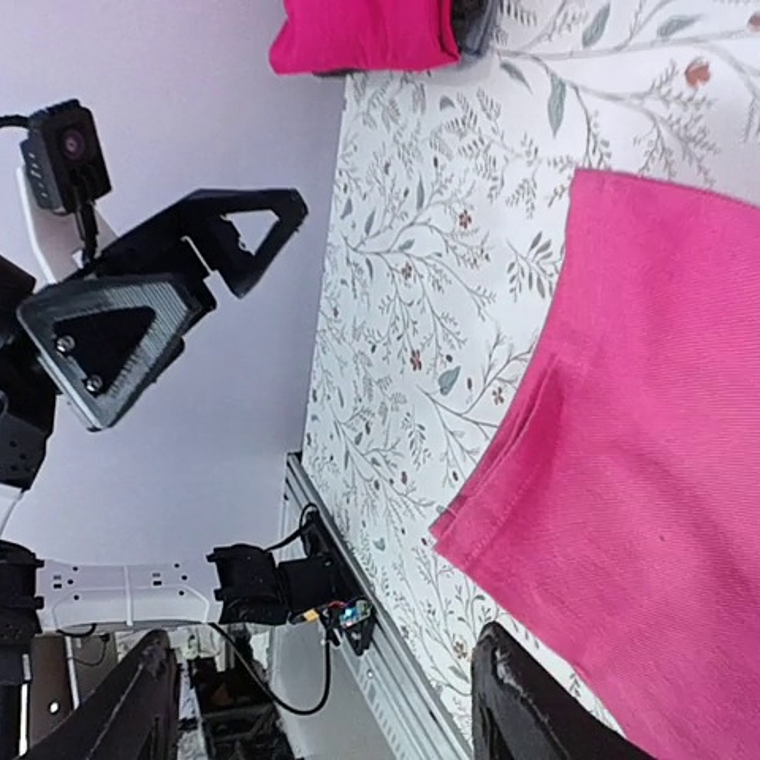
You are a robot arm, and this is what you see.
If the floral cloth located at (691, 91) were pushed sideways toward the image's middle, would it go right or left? left
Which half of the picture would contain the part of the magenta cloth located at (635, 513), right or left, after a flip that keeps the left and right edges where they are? right
